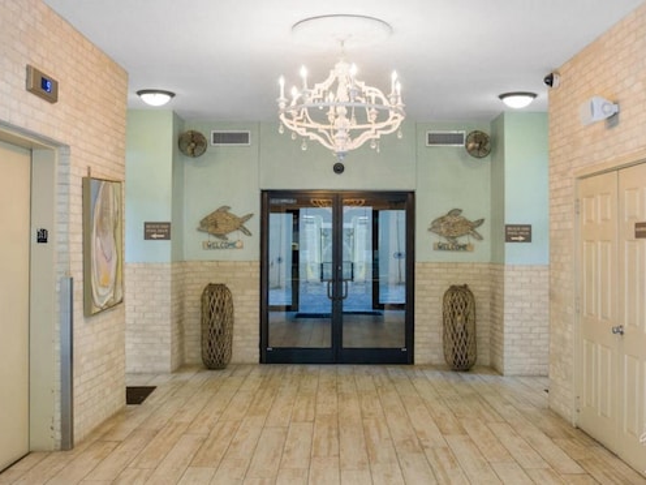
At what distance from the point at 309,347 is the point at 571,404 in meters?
3.65

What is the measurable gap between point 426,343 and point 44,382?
4864 millimetres

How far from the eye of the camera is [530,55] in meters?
5.36

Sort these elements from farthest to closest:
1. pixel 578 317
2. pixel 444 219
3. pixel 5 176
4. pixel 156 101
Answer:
pixel 444 219
pixel 156 101
pixel 578 317
pixel 5 176

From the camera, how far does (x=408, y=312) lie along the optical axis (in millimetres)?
8177

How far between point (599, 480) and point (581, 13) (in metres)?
3.21

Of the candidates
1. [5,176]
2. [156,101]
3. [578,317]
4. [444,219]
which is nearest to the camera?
[5,176]

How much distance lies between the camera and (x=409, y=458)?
4552 millimetres

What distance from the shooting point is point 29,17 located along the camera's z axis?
4.10 m

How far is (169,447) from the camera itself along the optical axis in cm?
479

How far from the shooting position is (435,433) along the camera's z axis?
515cm

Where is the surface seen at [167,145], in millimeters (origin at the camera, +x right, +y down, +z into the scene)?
(-1881, -1174, 7572)

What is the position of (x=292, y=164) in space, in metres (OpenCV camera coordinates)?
(-0.40, -1.01, 8.14)

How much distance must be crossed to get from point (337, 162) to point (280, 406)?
11.3 feet

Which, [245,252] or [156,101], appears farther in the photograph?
[245,252]

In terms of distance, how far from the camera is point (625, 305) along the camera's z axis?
448cm

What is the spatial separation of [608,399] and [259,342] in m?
4.55

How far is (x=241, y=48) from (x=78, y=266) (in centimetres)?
221

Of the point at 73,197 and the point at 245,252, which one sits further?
the point at 245,252

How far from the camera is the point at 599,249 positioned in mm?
4886

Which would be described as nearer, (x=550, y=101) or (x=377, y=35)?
(x=377, y=35)

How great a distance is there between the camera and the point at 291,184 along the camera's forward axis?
26.7 ft

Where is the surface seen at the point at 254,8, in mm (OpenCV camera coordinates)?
(-475, -1626, 4345)
